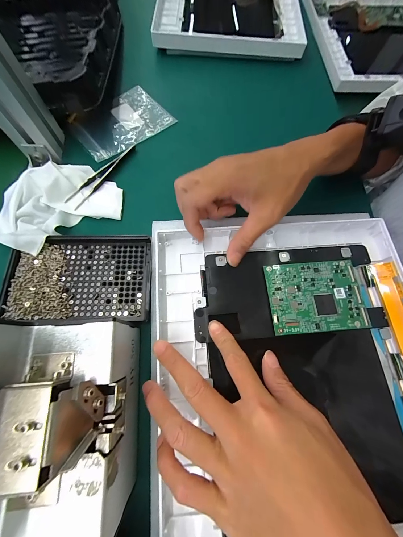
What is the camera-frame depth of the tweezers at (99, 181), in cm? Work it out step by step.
Edges: (64, 202), (135, 145)
Actual size across the line of sight ~ 11.4 cm
Apparent size = sqrt((135 - 64)**2 + (202 - 145)**2) = 91 px
Focal length ~ 220 px
Distance = focal length * actual size / apparent size = 220 * 11.4 / 91 = 27.6 cm
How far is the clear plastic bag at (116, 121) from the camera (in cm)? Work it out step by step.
Edges: (82, 145), (158, 103)
Actual size across the line of sight ~ 12.2 cm
Apparent size = sqrt((158 - 82)**2 + (145 - 103)**2) = 87 px
Distance = focal length * actual size / apparent size = 220 * 12.2 / 87 = 30.9 cm
